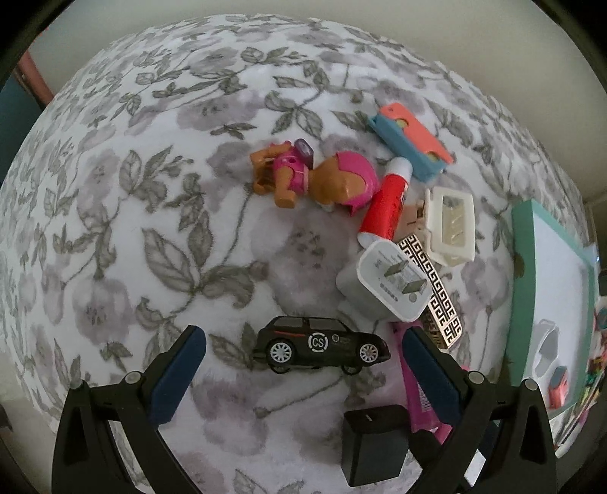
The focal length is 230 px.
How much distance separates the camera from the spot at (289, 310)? About 137 millimetres.
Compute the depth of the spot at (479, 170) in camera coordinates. About 170 millimetres.
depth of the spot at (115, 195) About 142 millimetres.
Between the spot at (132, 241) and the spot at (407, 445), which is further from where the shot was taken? The spot at (132, 241).
